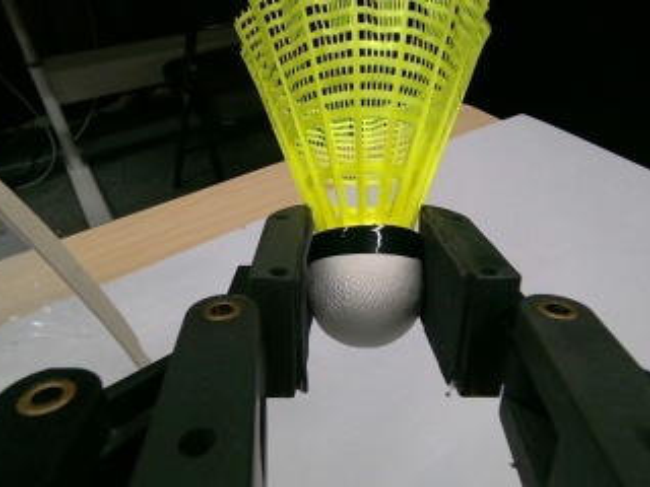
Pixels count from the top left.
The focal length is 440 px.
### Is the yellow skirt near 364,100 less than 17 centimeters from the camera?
yep

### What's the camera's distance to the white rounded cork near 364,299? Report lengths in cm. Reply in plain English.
Roughly 8.9 centimeters from the viewpoint.

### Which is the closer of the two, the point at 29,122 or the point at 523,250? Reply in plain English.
The point at 523,250 is closest.

